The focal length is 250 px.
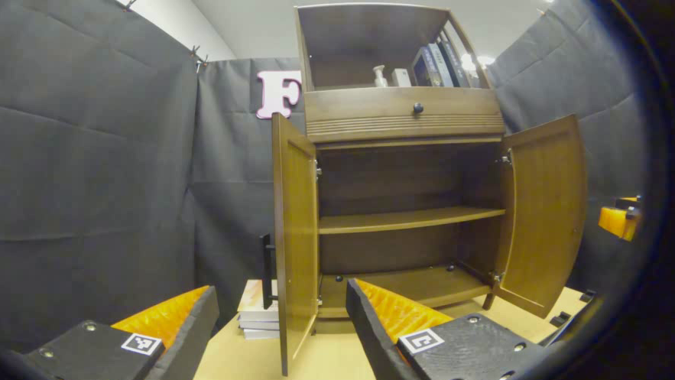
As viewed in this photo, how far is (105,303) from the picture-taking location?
441 mm

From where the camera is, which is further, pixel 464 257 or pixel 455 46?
pixel 464 257

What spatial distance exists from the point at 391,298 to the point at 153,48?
1352 millimetres

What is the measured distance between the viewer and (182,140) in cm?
98.1

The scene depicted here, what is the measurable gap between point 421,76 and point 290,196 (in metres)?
0.85

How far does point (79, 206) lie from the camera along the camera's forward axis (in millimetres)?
422

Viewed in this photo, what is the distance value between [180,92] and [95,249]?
965 mm

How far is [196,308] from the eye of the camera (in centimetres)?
10.6

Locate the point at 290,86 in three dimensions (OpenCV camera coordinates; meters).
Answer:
(-0.247, -0.683, 1.283)

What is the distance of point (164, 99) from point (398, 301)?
1222 mm

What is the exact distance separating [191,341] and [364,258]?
0.93 m

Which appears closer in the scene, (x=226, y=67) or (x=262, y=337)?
(x=262, y=337)

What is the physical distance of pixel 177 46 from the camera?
36.36 inches

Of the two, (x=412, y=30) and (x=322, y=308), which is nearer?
(x=322, y=308)

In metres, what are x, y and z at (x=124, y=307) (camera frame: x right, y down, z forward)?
(-0.688, 0.511, 0.517)

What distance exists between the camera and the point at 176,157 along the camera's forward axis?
3.041 feet

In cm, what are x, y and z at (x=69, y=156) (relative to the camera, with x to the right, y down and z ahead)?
(-77.6, -9.2, 38.6)

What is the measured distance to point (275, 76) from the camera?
50.20 inches

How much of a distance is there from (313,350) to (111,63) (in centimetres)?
134.6

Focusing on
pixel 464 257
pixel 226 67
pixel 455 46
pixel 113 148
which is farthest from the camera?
pixel 226 67

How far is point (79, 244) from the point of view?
402mm

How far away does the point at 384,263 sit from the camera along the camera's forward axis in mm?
976

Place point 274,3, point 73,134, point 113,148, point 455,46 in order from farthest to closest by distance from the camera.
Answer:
point 274,3
point 455,46
point 113,148
point 73,134
